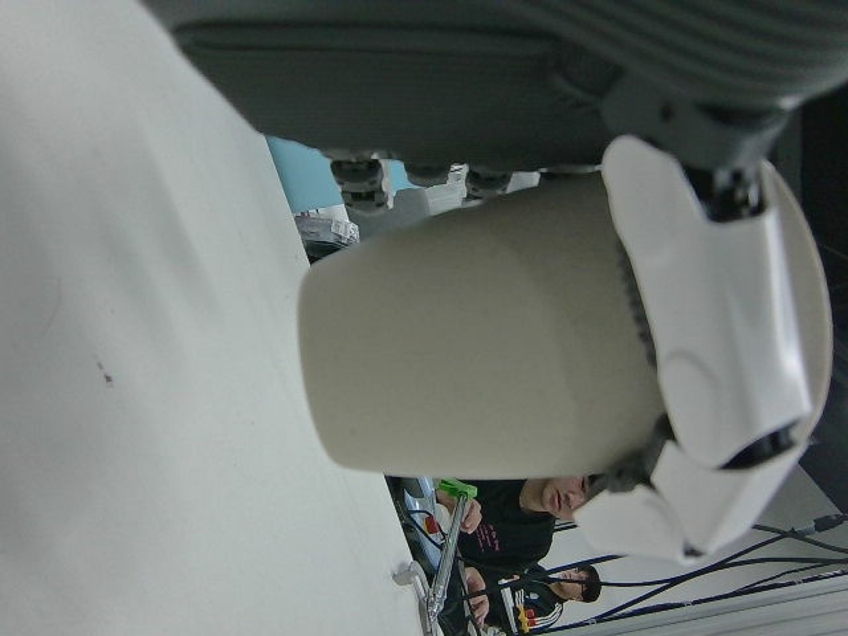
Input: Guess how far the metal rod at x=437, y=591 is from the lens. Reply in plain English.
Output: About 70.5 cm.
